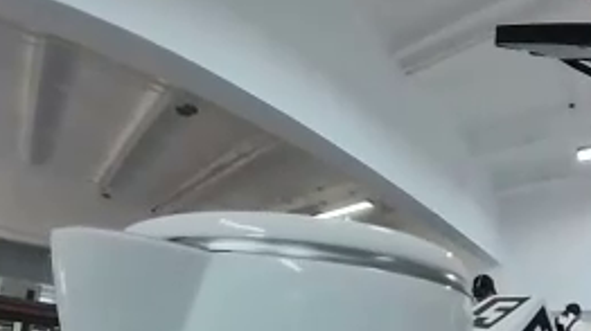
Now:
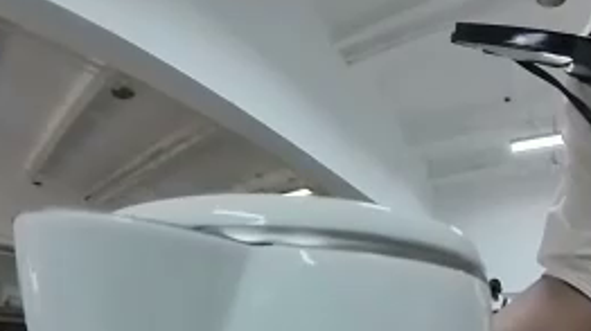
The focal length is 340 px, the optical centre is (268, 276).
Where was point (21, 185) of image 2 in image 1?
[91, 197]
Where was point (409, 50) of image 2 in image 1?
[464, 58]
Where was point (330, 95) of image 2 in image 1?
[389, 107]
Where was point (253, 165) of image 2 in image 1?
[315, 178]
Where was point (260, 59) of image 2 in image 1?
[317, 73]
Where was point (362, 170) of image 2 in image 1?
[425, 182]
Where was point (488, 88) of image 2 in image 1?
[550, 95]
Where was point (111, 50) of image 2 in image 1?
[170, 68]
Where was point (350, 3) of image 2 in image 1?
[405, 13]
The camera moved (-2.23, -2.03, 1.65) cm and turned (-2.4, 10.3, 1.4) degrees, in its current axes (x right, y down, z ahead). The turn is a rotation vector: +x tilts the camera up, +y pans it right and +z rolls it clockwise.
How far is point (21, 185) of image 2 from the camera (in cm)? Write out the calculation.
Same point in image 1: (91, 197)
Lens distortion: too large to triangulate
Depth ≈ 543.7 cm
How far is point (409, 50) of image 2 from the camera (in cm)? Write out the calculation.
Same point in image 1: (464, 58)
Lens distortion: too large to triangulate
Depth ≈ 275.2 cm
